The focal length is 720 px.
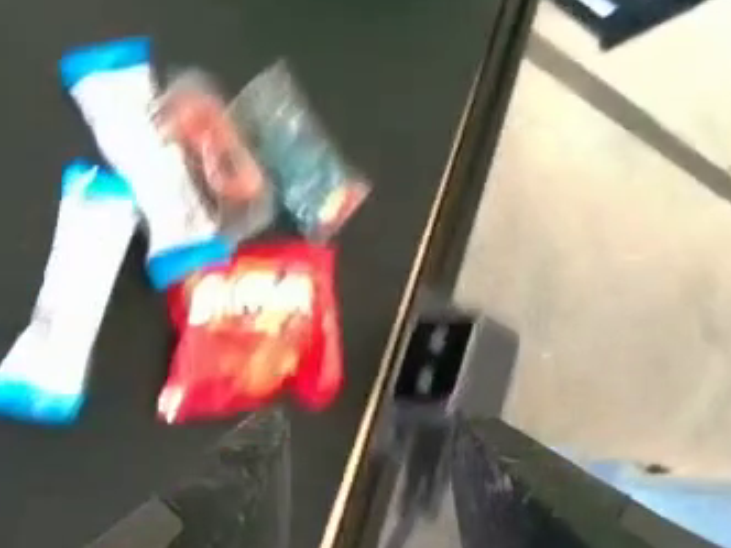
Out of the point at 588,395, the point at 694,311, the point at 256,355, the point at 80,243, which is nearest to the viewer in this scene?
the point at 80,243

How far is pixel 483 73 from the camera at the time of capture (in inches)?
14.91

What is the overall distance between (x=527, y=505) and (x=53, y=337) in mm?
218

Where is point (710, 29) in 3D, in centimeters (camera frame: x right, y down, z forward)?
(83.7, -59.4, 183.8)

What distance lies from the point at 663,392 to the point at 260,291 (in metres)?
1.50

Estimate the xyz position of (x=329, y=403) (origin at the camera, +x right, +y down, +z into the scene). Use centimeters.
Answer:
(-1.6, 5.7, 31.1)

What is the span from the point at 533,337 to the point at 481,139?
112.1cm

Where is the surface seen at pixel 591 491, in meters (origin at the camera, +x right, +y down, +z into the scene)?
(0.024, 0.023, 0.077)

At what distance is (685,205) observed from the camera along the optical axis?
1.72m

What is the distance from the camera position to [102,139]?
0.27m

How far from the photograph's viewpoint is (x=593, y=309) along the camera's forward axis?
1.53m

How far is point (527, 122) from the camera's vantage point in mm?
1500

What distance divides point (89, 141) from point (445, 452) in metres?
0.19

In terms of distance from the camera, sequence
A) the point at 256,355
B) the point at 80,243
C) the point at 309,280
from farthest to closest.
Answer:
1. the point at 309,280
2. the point at 256,355
3. the point at 80,243

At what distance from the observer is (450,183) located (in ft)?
1.18

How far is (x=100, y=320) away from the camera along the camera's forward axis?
267 millimetres

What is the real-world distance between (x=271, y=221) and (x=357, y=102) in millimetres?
76

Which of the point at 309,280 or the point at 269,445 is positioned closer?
the point at 269,445

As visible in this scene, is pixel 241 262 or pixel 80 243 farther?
pixel 241 262

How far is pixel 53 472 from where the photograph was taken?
0.25m

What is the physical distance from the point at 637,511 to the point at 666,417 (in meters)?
1.67

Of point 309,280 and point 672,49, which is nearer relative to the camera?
point 309,280

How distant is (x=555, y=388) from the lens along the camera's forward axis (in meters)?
1.45
